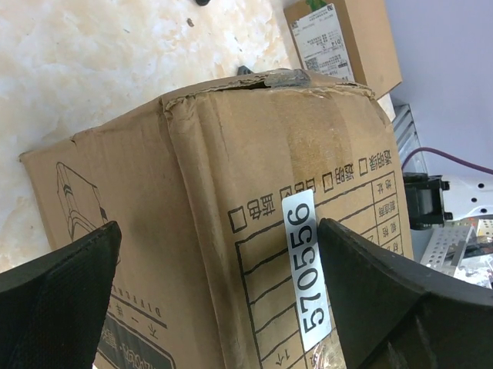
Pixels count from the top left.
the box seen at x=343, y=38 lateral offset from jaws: 6.8 inches right.
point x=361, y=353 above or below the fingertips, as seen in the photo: Below.
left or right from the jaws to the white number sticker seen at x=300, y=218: Right.
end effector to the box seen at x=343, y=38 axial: 14.8 inches.
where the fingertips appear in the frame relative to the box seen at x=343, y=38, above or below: Below.
